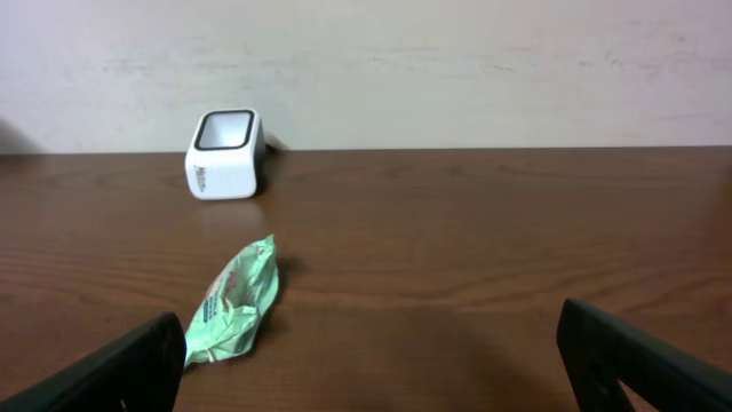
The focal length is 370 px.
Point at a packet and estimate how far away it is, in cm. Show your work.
Position in the image: (243, 290)
Edge pixels: (208, 360), (271, 234)
Apparent size = √((271 - 208)² + (360 - 234)²) = 141 px
True size ≈ 10.9 cm
Distance from the camera = focal length · true size / apparent size = 370 · 10.9 / 141 = 28.6 cm
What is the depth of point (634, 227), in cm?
39.8
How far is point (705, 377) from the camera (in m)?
0.059
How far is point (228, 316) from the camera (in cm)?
26.6
